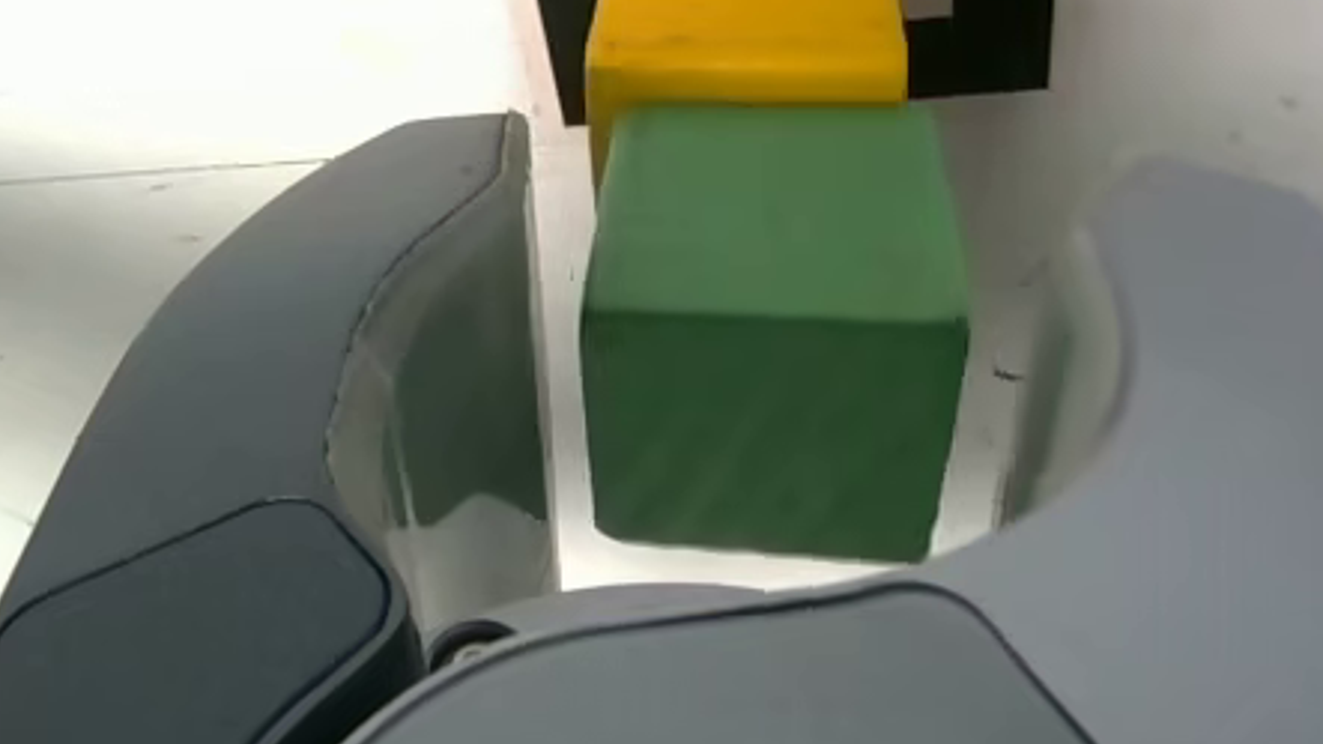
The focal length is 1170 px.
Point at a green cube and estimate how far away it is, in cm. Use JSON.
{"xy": [774, 336], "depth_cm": 11.8}
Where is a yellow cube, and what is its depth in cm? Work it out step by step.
Position in the image: (715, 16)
Edges: (588, 58), (897, 6)
Size in the image = √((897 − 588)² + (58 − 6)²) = 313 px
Actual size ≈ 4.1 cm
Distance = focal length × actual size / size in the image = 1170 × 4.1 / 313 = 15.3 cm
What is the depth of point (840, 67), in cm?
14.4
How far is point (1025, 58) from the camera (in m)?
0.225
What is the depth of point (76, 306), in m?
0.318
